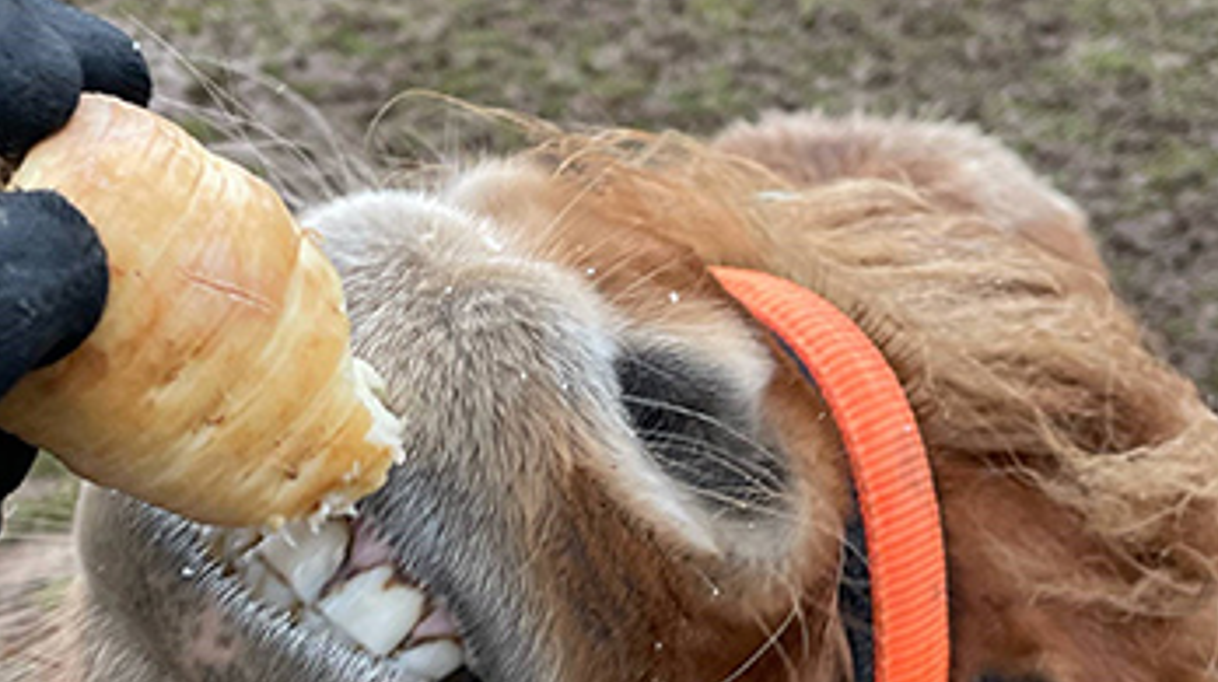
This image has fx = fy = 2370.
Let's figure out how wide the parsnip located at (201, 337) is. Use cm.
5.4 cm
What is the depth value of the parsnip located at (201, 337)? Use cm.
35.3 cm
